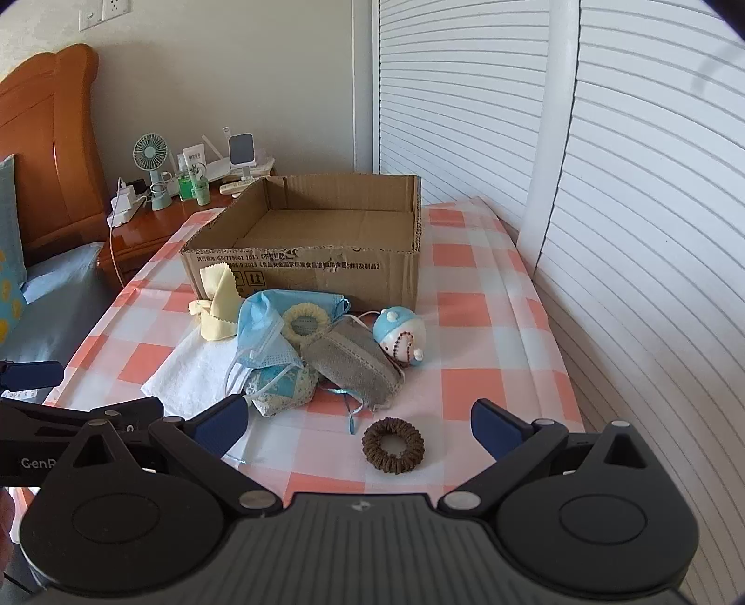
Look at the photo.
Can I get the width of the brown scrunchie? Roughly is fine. 45 mm.
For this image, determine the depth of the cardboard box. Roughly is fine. 469 mm.
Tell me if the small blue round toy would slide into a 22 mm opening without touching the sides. No.
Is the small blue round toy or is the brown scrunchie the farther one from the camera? The small blue round toy.
